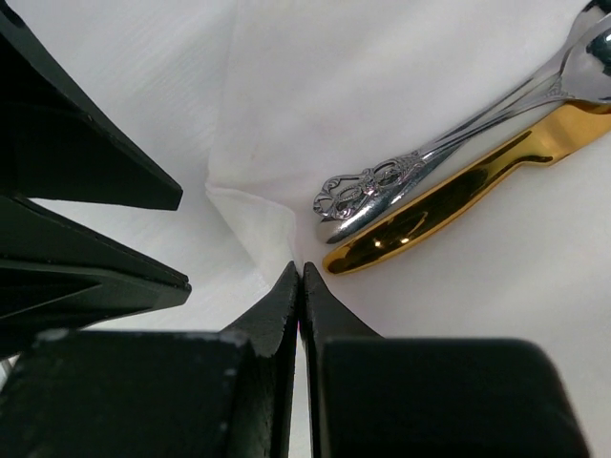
Sideways distance, fingertips to the spoon at (350, 200)?
a) 23 millimetres right
b) 23 millimetres left
Answer:
a
How big is the sideways gap from the hand to the golden handle, and which way?
a) 109 millimetres left
b) 109 millimetres right
Answer:
b
How far in front of the tool tip does the spoon at (350, 200) sit along the gripper's pointing direction, ignoring sideways offset?
a) 38 millimetres
b) 67 millimetres
Answer:
a
